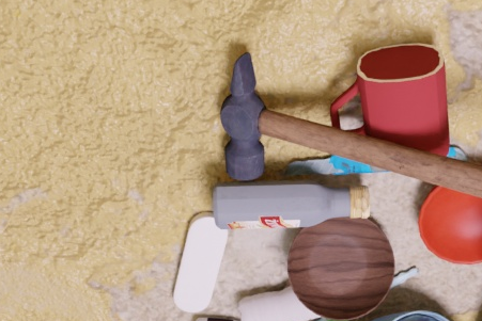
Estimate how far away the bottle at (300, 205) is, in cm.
102.9
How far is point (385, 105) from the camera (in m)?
0.923
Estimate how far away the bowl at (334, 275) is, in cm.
108.8
